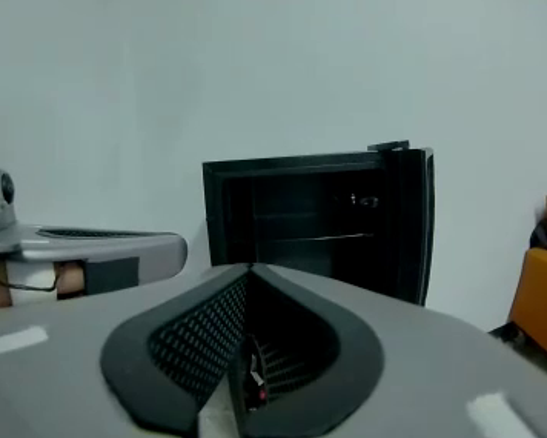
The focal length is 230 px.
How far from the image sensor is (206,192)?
0.428 meters

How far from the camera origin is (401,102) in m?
0.693

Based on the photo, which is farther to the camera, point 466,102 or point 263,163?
point 466,102

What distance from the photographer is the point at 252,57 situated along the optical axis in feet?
2.238

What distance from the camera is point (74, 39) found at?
556mm

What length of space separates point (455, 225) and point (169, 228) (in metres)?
1.129

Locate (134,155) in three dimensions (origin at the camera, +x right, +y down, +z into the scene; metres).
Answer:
(-0.563, -0.233, 0.817)

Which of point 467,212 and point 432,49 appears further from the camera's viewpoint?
point 467,212

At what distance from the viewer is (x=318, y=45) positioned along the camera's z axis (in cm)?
65.4

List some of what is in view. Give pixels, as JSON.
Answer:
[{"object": "shelf", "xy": [318, 234]}]

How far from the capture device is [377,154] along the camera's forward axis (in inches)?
15.95

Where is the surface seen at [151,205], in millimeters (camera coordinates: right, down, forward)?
(-493, -40, 874)

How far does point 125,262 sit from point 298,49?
0.836 meters

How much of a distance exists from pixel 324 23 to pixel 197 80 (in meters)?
0.519

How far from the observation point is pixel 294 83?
0.703m

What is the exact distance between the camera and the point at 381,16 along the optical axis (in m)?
0.597

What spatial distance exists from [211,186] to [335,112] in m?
0.539
